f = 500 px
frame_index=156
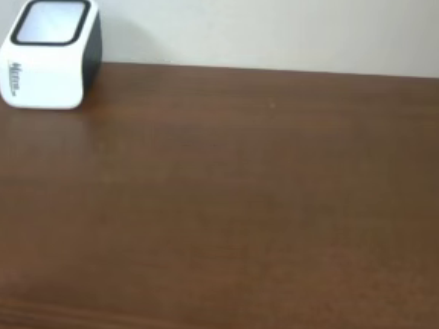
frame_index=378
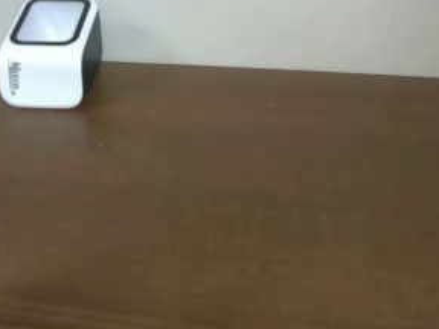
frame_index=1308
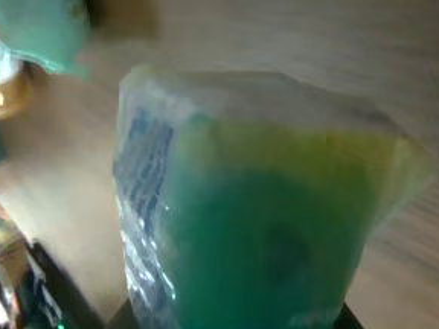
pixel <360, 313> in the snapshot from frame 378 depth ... 31.0 cm
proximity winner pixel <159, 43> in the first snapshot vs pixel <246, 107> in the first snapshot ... Pixel <246, 107> in the first snapshot
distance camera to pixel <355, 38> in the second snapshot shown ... 58.9 cm
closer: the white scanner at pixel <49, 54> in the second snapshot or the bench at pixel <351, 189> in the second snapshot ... The bench
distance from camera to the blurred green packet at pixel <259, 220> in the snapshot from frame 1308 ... 6.6 cm
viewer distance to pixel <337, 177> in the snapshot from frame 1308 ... 6.7 cm
